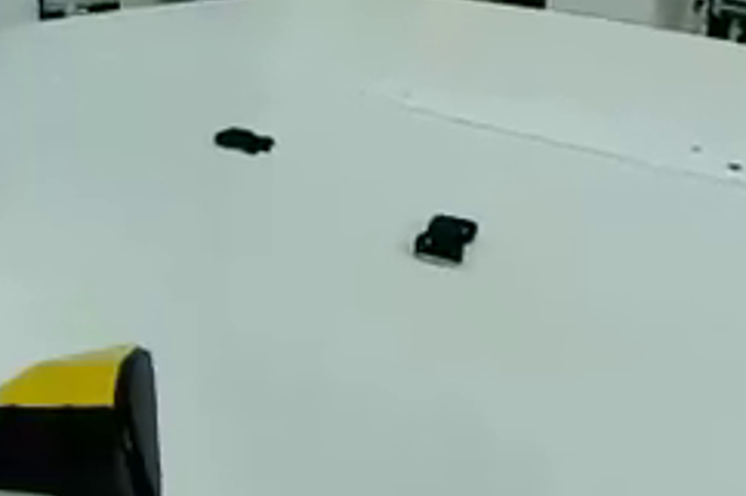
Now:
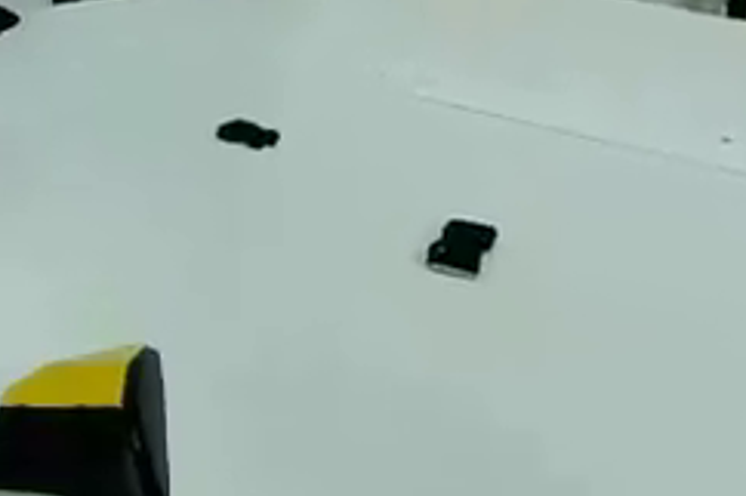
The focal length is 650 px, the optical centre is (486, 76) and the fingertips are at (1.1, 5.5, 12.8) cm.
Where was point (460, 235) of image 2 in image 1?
[444, 228]
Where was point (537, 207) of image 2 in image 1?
[520, 210]
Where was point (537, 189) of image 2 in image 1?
[521, 194]
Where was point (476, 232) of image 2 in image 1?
[458, 226]
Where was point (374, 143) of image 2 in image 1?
[364, 152]
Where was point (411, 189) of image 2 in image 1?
[396, 192]
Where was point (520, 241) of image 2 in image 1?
[504, 241]
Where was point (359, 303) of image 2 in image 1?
[346, 308]
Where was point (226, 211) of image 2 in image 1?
[212, 218]
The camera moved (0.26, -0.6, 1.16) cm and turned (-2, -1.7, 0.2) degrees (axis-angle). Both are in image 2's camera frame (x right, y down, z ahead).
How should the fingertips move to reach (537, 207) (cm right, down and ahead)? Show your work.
In image 1: (520, 210)
Lens distortion: too large to triangulate
Depth by eye ≈ 28.1 cm
Right of the camera = (x − centre x) × depth ÷ focal length = (537 − 486) × 28.1 ÷ 650 = 2.2 cm
Down from the camera = (y − centre y) × depth ÷ focal length = (207 − 76) × 28.1 ÷ 650 = 5.7 cm
Offset = (right, down, depth) − fingertips = (2.2, 5.7, 28.1) − (1.1, 5.5, 12.8) = (1.1, 0.2, 15.3) cm
Between the fingers? no
